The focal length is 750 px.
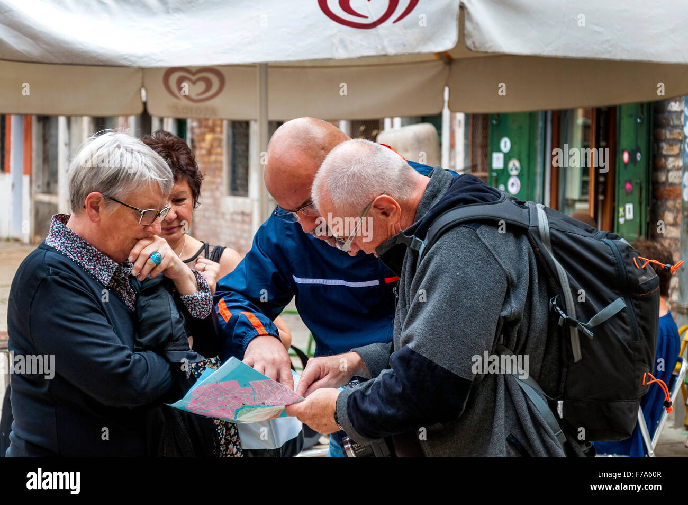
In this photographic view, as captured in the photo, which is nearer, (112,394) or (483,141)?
(112,394)

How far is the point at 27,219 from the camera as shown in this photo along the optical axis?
705 inches

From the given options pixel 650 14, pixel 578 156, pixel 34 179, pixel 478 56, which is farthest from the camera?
pixel 34 179

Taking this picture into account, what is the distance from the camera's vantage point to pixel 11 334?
6.60 ft

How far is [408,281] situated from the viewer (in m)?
1.79

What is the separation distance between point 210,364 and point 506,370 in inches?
39.6

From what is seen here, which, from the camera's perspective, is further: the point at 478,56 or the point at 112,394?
the point at 478,56

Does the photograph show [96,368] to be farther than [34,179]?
No

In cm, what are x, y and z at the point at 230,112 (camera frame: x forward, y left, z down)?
(609, 92, -113)

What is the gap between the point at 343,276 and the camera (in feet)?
8.33

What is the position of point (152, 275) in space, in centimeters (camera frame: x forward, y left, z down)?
(214, 54, 6)

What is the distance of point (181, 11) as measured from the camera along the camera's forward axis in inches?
130

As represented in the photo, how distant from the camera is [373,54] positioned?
124 inches

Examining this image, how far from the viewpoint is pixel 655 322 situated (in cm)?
174

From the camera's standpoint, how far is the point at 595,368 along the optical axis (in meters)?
1.70

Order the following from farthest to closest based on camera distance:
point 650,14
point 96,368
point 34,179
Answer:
point 34,179 > point 650,14 > point 96,368

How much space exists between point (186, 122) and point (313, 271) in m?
12.8

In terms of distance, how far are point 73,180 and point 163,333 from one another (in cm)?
49

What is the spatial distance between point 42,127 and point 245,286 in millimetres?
17074

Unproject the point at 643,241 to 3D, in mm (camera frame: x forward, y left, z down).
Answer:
(3955, -1576, -56)

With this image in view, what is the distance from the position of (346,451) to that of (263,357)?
42 cm

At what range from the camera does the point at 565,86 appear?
16.9 feet

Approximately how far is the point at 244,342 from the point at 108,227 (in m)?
0.60
